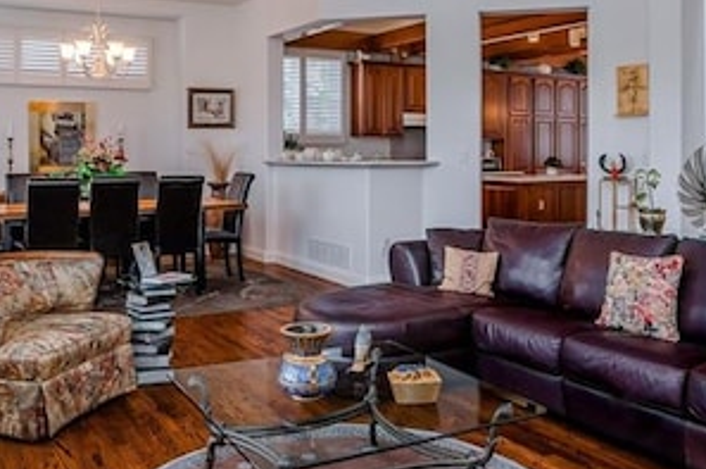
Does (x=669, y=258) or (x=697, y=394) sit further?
(x=669, y=258)

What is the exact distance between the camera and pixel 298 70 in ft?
29.2

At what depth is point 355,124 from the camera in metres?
9.31

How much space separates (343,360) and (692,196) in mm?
2579

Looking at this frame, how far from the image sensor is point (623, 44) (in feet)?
18.3

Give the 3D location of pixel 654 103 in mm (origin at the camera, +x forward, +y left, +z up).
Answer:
(5349, -2175, 959)

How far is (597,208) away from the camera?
19.4ft

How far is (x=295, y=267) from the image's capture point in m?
7.44

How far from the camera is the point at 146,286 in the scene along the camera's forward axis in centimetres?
394

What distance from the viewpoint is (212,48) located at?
8.19m

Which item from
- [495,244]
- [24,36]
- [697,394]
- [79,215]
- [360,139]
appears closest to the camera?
[697,394]

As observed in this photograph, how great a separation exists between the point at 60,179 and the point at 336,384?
3194 mm

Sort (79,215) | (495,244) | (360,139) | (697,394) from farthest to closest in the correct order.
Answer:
(360,139), (79,215), (495,244), (697,394)

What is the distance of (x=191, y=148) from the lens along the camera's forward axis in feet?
27.0

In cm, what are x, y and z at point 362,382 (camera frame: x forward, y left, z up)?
(289, -3, -54)

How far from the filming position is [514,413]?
2576mm

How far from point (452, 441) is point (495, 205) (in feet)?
18.7

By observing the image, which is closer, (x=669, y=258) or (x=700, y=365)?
(x=700, y=365)

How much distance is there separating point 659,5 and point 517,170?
4.67 metres

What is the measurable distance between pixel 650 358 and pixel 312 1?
4853mm

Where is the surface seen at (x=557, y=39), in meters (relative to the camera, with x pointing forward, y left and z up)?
(8.91, -2.49, 2.39)

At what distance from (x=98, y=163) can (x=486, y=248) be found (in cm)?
352

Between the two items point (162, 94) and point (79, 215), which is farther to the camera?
point (162, 94)
